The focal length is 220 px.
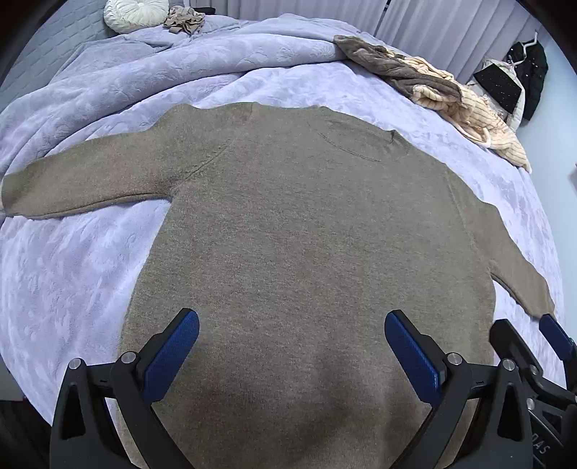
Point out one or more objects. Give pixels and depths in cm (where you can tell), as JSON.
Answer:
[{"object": "brown sweater", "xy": [310, 231], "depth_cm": 21.1}, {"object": "lilac bed", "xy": [72, 274]}]

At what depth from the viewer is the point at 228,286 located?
6.98 inches

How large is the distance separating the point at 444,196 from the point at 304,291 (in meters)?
0.26

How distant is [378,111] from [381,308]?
0.35 meters

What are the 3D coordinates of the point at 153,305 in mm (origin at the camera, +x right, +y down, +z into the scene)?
(-115, 49, 157)

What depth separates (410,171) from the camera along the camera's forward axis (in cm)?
28.2

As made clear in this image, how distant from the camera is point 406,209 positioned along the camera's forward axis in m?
0.25

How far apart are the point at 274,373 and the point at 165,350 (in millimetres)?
105

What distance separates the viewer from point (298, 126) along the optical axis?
277 millimetres

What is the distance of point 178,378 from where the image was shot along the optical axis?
13.4cm

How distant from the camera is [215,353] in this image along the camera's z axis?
0.494 feet

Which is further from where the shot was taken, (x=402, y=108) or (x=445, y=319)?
(x=402, y=108)

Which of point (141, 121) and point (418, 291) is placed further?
point (141, 121)

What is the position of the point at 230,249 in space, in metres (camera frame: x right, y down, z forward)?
(-0.053, 0.002, 0.191)

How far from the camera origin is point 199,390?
0.13 meters

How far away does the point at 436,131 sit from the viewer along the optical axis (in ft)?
1.14

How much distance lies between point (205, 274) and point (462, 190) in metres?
0.40

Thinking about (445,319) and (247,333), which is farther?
(445,319)
